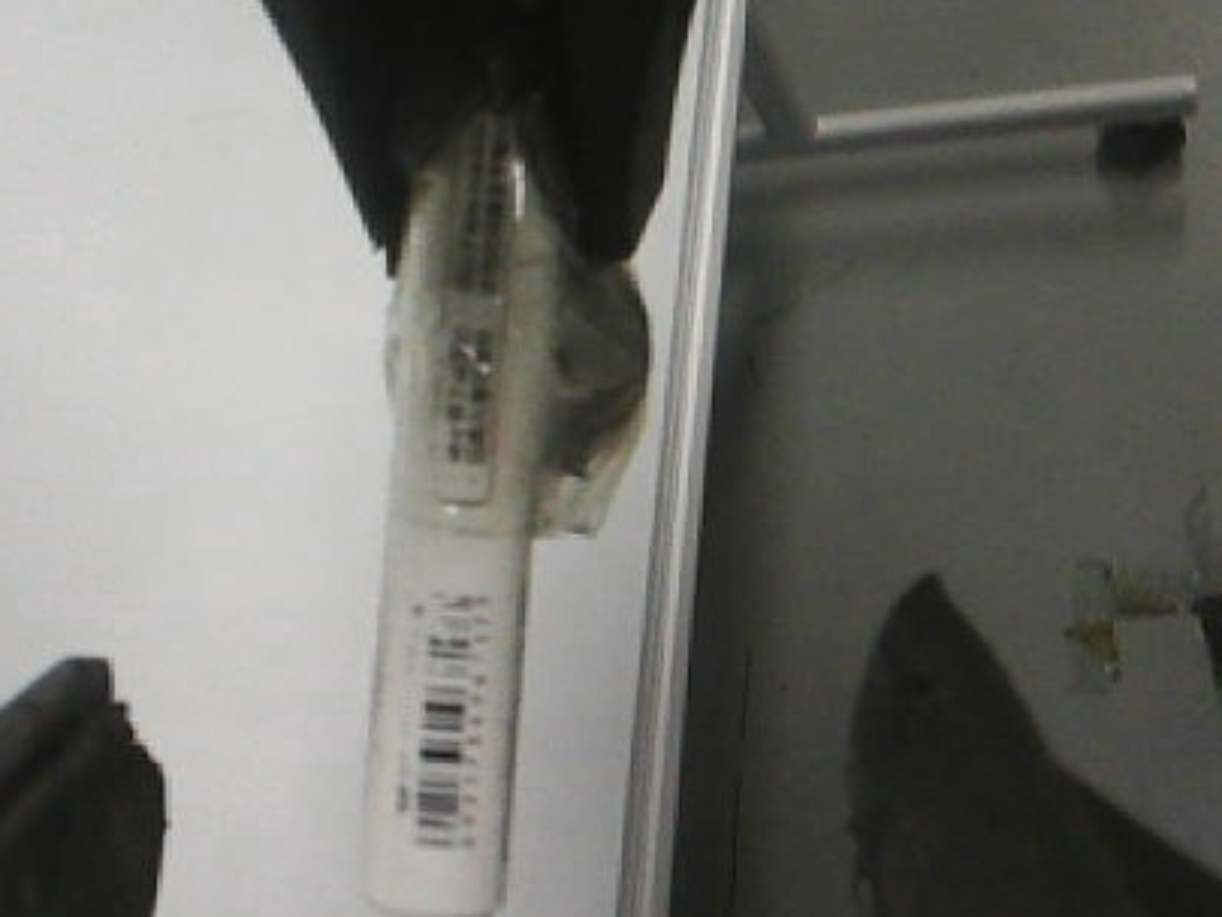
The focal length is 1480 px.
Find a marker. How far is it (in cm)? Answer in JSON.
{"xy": [478, 288], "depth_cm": 13.8}
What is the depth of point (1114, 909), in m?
0.081
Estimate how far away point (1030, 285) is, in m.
1.231
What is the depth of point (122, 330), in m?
0.388
